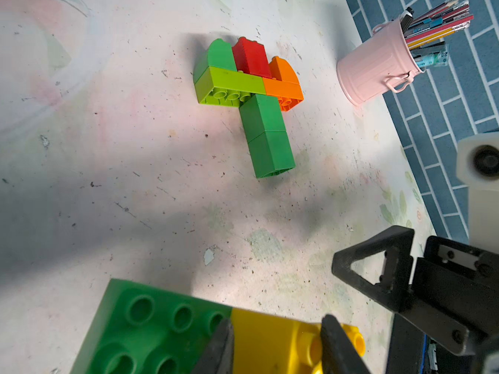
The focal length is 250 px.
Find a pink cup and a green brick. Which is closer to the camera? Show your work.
Pink cup: pixel (378, 66), depth ≈ 41.3 cm
Green brick: pixel (216, 57), depth ≈ 23.6 cm
Comparison: 23.6 < 41.3
Closer: green brick
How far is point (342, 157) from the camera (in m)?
0.40
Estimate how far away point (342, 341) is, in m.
0.08
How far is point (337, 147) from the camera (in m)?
0.40
